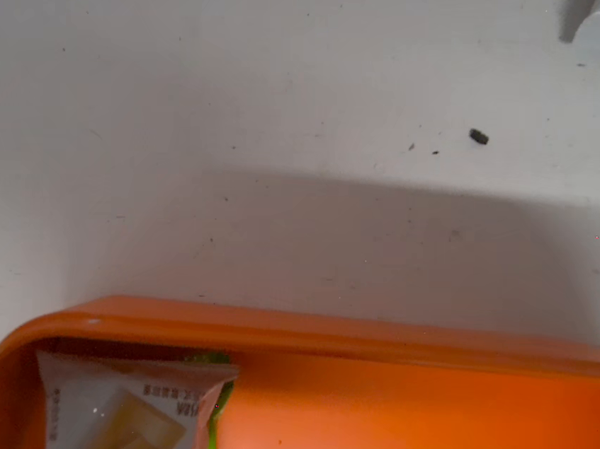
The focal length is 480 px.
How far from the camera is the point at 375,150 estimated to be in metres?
0.159

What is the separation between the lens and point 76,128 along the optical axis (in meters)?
0.146

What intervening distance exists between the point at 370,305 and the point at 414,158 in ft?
0.147

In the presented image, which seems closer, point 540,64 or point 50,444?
point 50,444

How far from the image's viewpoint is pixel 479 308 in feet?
0.530

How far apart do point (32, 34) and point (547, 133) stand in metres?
0.163

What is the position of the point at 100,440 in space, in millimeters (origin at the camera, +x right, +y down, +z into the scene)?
(-51, 51, 110)

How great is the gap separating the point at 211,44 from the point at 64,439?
0.117 m

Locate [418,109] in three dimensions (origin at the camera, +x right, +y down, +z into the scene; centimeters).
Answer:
(3.5, -3.2, 16.2)

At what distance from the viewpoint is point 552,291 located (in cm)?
16.5

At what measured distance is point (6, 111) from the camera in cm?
14.3

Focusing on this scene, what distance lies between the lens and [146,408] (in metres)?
0.113

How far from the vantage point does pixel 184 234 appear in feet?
0.488

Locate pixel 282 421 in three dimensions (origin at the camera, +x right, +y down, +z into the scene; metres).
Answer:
(-0.006, 0.060, 0.149)

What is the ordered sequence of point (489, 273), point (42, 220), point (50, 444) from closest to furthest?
point (50, 444), point (42, 220), point (489, 273)

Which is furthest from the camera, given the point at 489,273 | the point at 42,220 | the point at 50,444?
the point at 489,273

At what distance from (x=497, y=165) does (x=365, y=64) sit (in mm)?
51

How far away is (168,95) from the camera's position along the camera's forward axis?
5.95 inches

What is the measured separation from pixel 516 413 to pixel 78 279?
0.480 feet

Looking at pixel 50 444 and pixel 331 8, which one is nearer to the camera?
pixel 50 444

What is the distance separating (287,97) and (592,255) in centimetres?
10.6

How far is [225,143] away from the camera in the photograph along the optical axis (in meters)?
0.153
